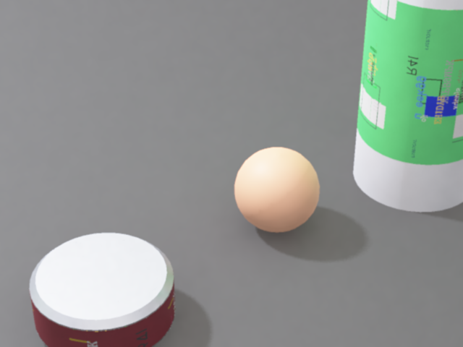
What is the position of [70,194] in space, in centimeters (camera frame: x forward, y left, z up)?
(71.8, 11.4, -1.5)

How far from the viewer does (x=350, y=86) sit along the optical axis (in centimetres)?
84.0

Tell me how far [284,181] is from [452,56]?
0.430 feet

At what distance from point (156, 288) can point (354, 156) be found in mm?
212

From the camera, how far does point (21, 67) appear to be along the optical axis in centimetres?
86.5

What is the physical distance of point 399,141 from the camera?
67.3 centimetres

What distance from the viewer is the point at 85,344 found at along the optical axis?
0.571m

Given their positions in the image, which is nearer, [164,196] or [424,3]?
[424,3]

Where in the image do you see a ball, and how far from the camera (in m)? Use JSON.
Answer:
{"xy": [277, 189], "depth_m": 0.647}

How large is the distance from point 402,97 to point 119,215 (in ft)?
0.686

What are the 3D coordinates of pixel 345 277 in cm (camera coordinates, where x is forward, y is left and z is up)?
(64.6, -7.3, -6.7)

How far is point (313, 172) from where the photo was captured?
664mm

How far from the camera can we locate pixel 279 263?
65.7 centimetres

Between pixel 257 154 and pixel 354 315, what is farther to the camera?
pixel 257 154

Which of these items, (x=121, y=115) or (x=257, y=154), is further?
(x=121, y=115)

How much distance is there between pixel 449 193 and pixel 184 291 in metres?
0.200

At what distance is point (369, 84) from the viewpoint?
674 millimetres

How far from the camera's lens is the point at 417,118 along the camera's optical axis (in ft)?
2.160
